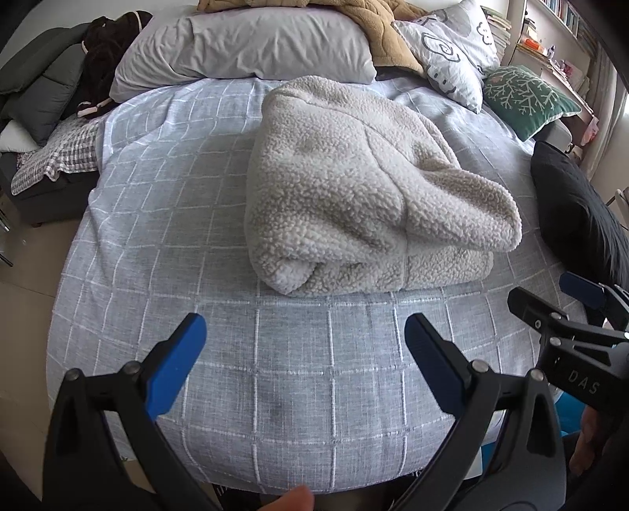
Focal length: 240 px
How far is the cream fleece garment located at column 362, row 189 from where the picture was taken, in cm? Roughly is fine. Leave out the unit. 17
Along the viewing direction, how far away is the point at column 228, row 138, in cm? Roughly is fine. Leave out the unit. 42
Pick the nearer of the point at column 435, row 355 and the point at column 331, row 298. point at column 435, row 355
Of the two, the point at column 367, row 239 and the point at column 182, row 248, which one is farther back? point at column 182, row 248
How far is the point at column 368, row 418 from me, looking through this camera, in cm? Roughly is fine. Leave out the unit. 18
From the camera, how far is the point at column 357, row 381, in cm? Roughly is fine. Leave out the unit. 20
